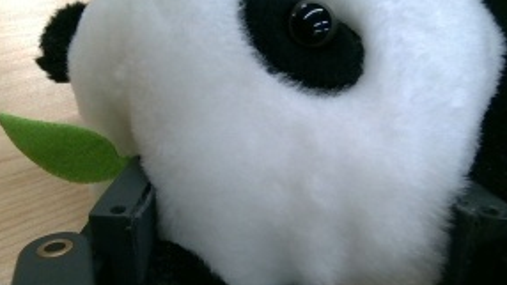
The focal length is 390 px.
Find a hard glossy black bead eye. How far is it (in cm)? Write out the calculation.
Position in the image: (314, 25)
Edge pixels: (290, 14), (332, 35)
Size in pixels = sqrt((332 - 290)**2 + (35 - 14)**2) = 47 px
Real size ~ 1.1 cm
Distance from the camera = focal length * real size / size in pixels = 390 * 1.1 / 47 = 9.1 cm
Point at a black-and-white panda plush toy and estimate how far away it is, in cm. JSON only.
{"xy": [295, 84], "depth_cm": 9.1}
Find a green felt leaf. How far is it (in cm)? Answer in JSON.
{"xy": [68, 149], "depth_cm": 11.6}
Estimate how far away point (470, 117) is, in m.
0.092
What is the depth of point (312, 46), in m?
0.092
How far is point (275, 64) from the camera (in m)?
0.091
